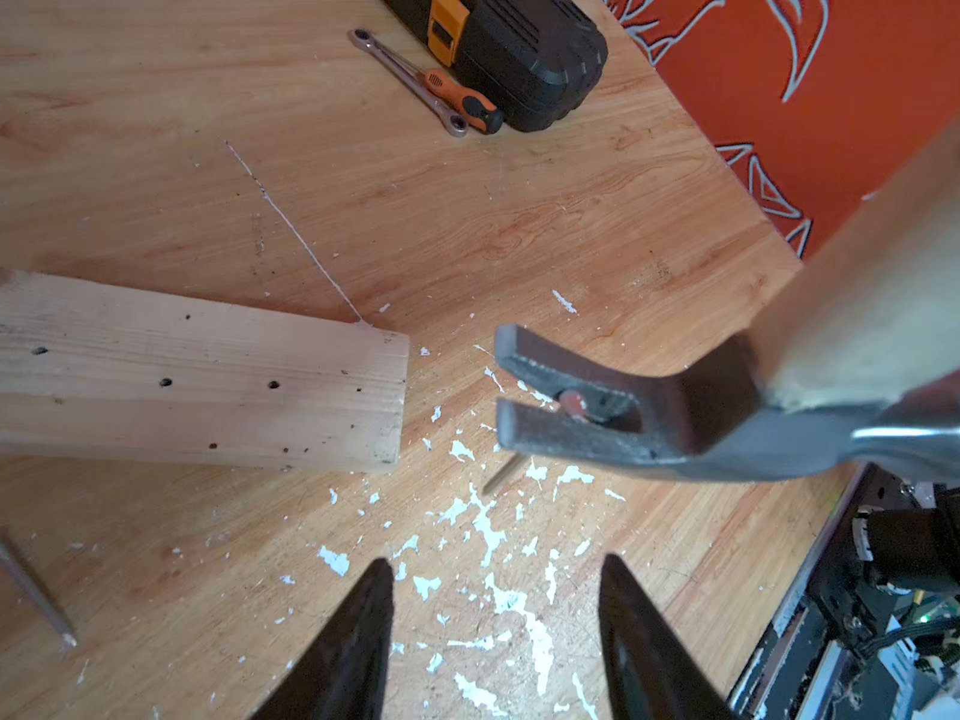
The black case seen at (531, 46) is on the left or the right of the end effector? Tell me briefly. -> I'd say right.
The wood block seen at (79, 368) is on the left or the right of the end effector? Tell me briefly. -> I'd say left.
From the gripper's perspective, how far above or below its aim is the black case seen at (531, 46)? Tell me briefly. -> 154 millimeters up in the tool frame.
If the end effector travels 200 millimeters straight along where it's pointed, does it stop short of the wood block seen at (79, 368)? -> No
How far is the black case seen at (531, 46) in front of your fingers, counting only the gripper's forward direction? Tell me briefly. -> 400 millimeters from the fingertips.
